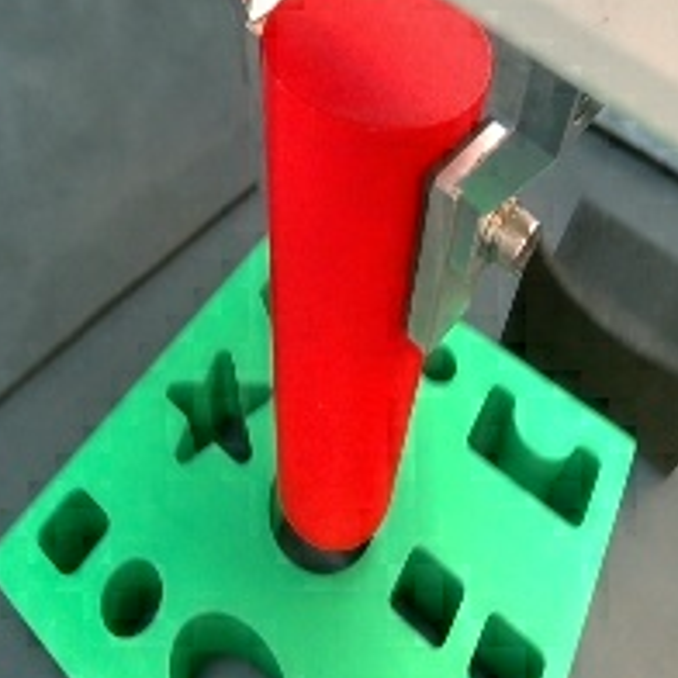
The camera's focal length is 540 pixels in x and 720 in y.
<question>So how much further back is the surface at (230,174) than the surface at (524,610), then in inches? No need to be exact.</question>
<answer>7</answer>
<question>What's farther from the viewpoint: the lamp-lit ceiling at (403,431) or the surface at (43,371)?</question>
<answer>lamp-lit ceiling not found</answer>
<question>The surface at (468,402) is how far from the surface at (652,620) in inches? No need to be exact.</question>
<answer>5</answer>
